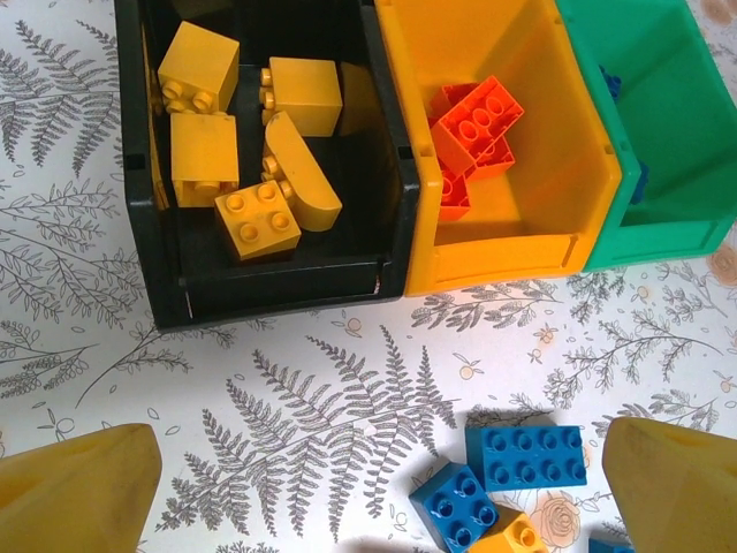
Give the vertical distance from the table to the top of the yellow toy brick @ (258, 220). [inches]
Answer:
1.8 inches.
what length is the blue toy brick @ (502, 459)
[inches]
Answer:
2.6 inches.
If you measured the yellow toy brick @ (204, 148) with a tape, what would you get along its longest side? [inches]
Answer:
1.8 inches.
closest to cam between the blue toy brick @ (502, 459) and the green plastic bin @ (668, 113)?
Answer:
The blue toy brick.
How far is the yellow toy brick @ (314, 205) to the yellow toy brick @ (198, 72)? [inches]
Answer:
3.7 inches.
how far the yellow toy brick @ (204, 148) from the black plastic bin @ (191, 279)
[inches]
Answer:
2.9 inches.
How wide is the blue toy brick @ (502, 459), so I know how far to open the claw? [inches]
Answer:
1.2 inches.
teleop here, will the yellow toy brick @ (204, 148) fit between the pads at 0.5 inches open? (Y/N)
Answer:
N.
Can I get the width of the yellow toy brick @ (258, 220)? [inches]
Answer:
1.2 inches.
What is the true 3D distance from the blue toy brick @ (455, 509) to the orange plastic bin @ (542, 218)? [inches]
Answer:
7.2 inches.
